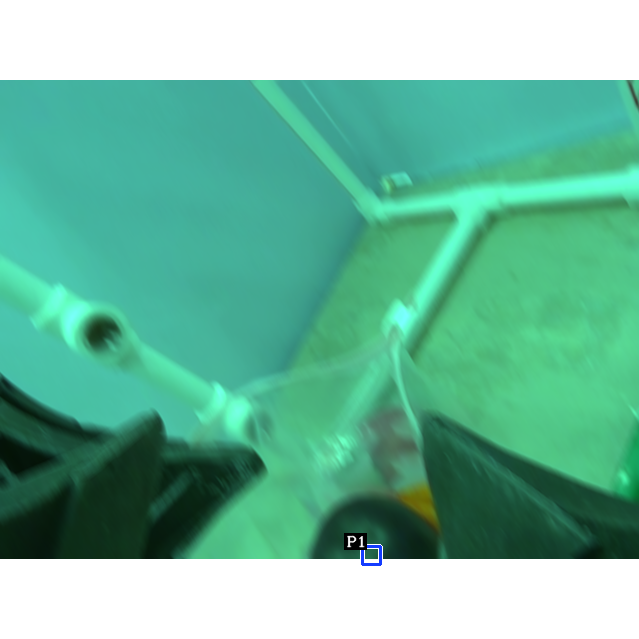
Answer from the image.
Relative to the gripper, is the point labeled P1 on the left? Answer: No
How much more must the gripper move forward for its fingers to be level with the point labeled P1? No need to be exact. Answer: About 15 mm
